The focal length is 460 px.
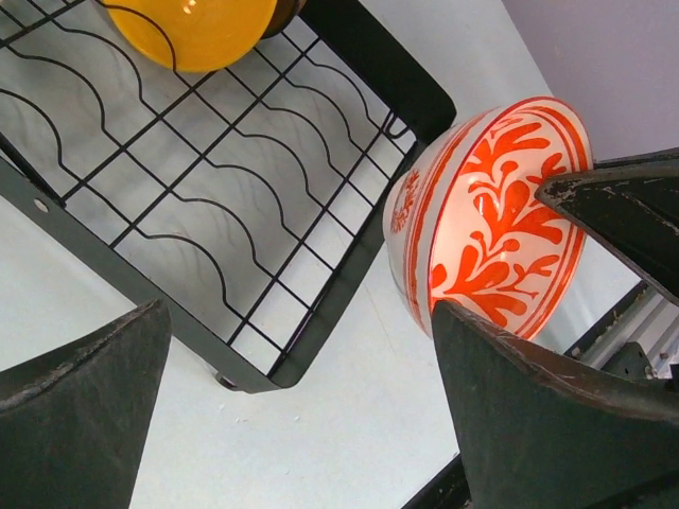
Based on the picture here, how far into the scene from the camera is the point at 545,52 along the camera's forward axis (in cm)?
69.0

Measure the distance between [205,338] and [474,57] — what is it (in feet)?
1.594

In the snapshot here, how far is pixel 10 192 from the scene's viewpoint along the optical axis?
0.712ft

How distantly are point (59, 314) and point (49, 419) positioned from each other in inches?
8.03

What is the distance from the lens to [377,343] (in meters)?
0.360

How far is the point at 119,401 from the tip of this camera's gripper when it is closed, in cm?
6.1

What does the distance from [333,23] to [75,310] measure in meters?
0.300

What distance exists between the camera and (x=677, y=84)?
0.599 m

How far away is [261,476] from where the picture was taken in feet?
0.930

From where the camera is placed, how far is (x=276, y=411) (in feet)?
0.985

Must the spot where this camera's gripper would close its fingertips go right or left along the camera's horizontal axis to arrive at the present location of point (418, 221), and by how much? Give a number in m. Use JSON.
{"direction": "right", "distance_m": 0.043}

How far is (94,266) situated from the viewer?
0.234m

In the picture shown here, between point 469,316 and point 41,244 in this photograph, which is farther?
point 41,244

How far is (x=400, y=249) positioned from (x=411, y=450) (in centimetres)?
22.8

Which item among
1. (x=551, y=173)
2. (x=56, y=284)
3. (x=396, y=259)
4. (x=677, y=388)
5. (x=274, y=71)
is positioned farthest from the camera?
(x=677, y=388)

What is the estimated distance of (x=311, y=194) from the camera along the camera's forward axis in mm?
340

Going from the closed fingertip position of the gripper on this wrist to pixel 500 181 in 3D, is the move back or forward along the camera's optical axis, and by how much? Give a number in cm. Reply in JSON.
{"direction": "forward", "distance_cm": 6.2}

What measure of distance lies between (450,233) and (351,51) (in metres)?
0.256

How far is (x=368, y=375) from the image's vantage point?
1.140 feet

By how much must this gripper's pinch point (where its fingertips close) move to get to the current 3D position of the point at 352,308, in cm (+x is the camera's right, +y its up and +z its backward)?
(2.4, -2.4, -20.8)

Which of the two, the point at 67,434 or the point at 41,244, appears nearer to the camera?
the point at 67,434

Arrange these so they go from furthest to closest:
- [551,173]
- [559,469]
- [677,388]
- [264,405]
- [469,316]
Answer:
[677,388] → [264,405] → [551,173] → [469,316] → [559,469]

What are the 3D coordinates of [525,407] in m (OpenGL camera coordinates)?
(0.036, -0.029, -0.090)

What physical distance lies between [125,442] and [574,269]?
0.209 m

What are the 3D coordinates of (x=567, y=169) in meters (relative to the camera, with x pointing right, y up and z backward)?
(0.105, 0.040, -0.218)

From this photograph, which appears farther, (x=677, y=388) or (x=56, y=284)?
(x=677, y=388)

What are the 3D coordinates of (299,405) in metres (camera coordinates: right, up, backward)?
(-0.028, -0.103, -0.310)
